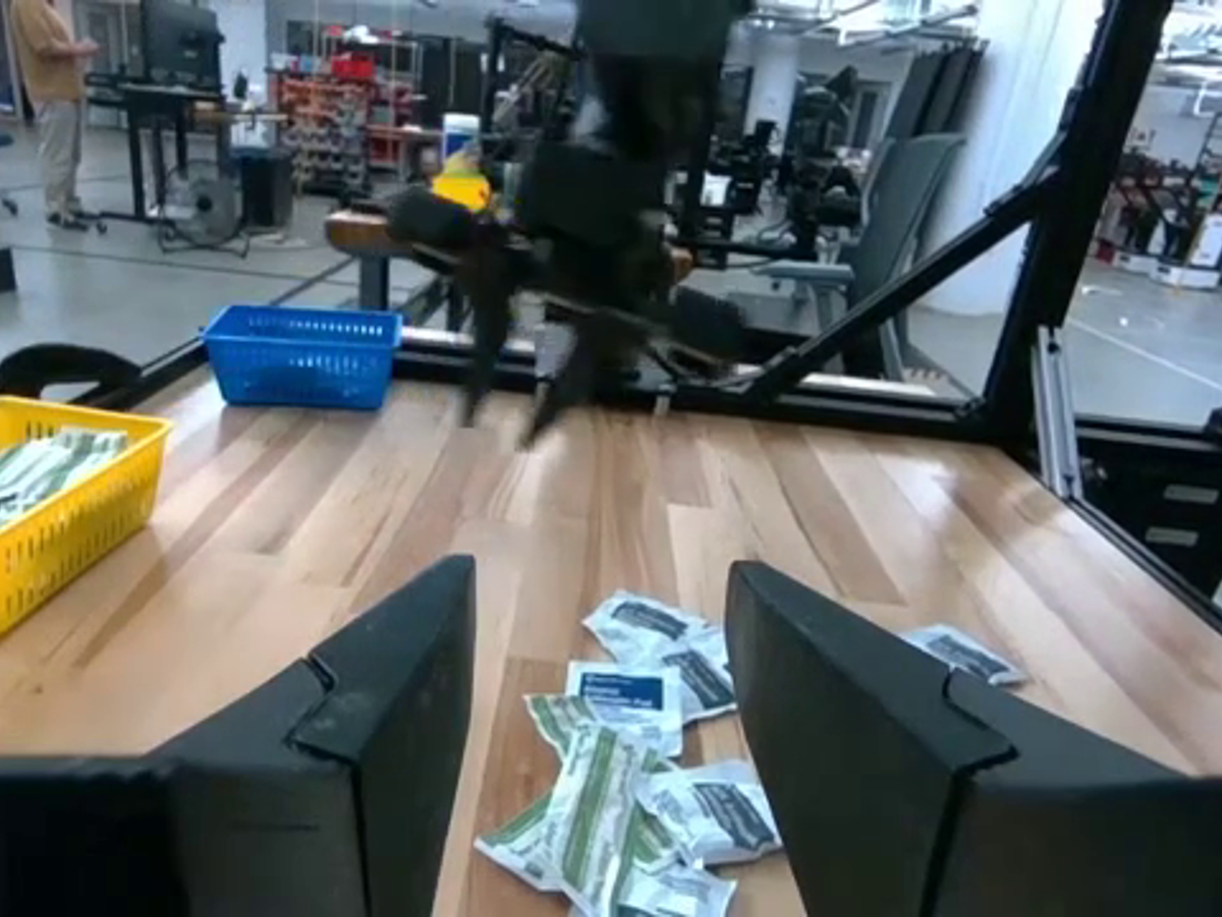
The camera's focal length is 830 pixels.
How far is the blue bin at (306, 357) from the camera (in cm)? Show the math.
Physical size: about 14.1 cm
Opposite edges: (209, 353), (389, 360)
Size in pixels = sqrt((389 - 209)^2 + (360 - 353)^2) = 180 px
Distance = focal length * physical size / size in pixels = 830 * 14.1 / 180 = 65.0 cm
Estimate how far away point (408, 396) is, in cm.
73.3
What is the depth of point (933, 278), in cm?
70.1
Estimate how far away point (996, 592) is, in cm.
49.8
